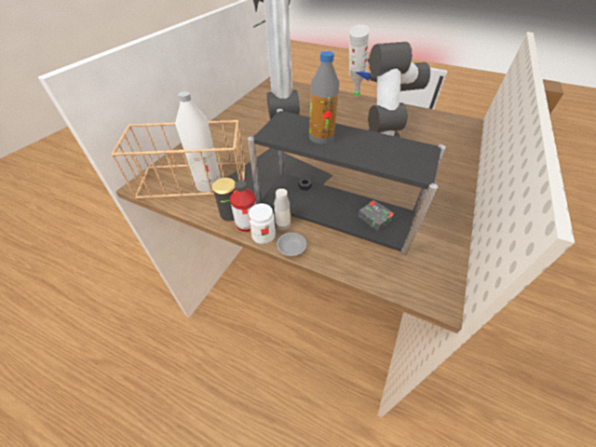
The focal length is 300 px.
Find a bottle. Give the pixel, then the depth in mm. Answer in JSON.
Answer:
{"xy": [282, 209], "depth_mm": 821}

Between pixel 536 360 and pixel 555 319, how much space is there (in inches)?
12.52

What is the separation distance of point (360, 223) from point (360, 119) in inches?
25.62

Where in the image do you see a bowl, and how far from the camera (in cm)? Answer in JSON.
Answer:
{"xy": [291, 244], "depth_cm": 84.1}

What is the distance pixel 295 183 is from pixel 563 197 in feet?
2.257

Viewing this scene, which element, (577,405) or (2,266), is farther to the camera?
(2,266)

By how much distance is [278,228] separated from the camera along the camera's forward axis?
883 millimetres

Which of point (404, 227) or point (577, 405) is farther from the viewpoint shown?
point (577, 405)

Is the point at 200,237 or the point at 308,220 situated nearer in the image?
the point at 308,220

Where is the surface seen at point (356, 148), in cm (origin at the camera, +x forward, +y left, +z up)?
(74.3, -14.6, 18.8)

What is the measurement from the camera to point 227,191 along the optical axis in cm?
81.9

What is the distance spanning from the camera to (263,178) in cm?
104.4

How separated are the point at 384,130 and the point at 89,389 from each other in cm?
179.5

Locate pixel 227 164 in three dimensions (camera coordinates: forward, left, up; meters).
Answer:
(1.088, 0.258, 0.217)

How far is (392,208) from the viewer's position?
3.040ft

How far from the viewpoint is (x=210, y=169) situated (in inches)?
36.92

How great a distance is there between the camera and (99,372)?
1.493m

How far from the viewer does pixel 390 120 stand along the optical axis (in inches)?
42.66

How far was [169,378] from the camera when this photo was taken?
4.846ft
